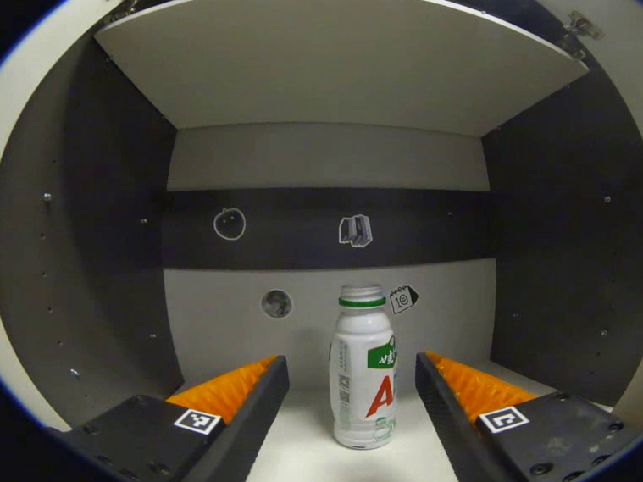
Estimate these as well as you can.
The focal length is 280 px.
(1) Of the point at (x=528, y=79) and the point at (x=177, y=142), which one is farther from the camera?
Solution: the point at (x=177, y=142)
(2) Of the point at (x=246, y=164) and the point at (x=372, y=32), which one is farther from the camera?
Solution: the point at (x=246, y=164)
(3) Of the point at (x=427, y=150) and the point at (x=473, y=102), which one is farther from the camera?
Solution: the point at (x=427, y=150)
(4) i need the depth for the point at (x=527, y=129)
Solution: Around 10.4 inches.
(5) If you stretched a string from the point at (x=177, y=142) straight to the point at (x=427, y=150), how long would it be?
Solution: Close to 15.5 inches.
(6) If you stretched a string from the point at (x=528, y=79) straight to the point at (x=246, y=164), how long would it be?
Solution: Roughly 15.6 inches in a straight line.
